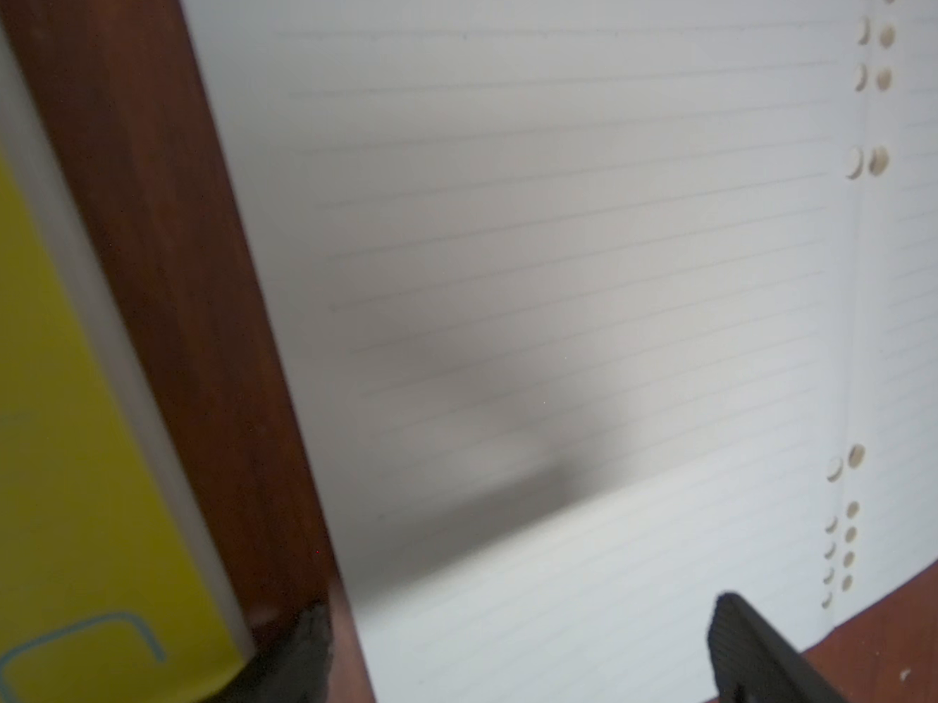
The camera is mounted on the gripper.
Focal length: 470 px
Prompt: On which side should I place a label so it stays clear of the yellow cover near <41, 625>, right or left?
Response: right

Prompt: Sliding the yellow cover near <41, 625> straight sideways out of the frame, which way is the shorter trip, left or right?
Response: left

